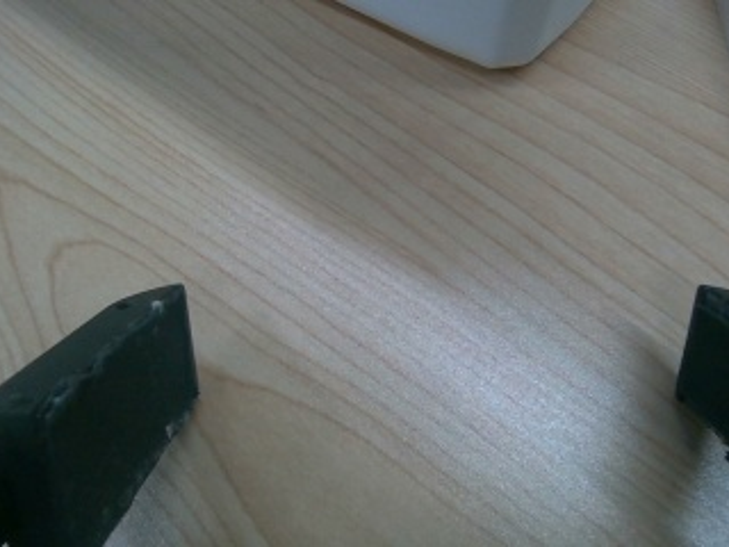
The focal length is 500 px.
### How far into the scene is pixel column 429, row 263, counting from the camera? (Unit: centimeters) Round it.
The camera is 11 cm from pixel column 429, row 263.

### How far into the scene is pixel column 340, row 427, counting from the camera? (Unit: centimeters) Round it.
The camera is 10 cm from pixel column 340, row 427.

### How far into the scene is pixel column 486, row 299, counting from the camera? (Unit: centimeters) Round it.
The camera is 10 cm from pixel column 486, row 299.

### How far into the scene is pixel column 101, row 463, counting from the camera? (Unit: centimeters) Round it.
The camera is 6 cm from pixel column 101, row 463.

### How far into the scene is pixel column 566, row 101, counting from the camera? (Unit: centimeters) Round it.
The camera is 13 cm from pixel column 566, row 101.

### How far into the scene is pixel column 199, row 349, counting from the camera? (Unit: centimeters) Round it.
The camera is 10 cm from pixel column 199, row 349.

